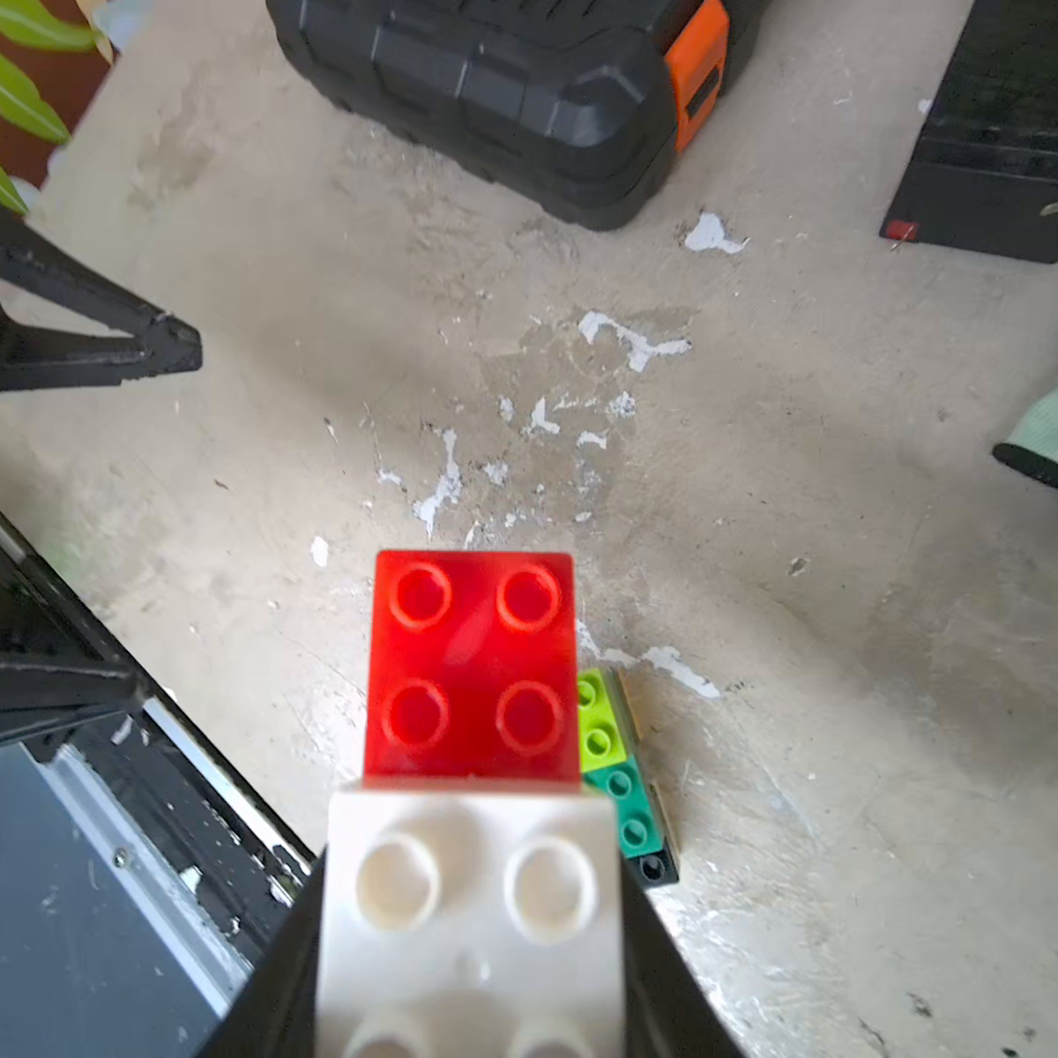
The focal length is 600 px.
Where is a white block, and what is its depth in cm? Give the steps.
Pixel: (473, 901)
Endpoints: (323, 919), (621, 919)
Size in the image = 621 - 323 = 298 px
Real size ≈ 3.2 cm
Depth = focal length × real size / size in the image = 600 × 3.2 / 298 = 6.4 cm
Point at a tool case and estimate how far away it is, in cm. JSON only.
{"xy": [562, 93], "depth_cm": 27.4}
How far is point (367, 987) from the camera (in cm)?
6.2
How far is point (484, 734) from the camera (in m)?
0.085
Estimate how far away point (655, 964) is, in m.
0.064
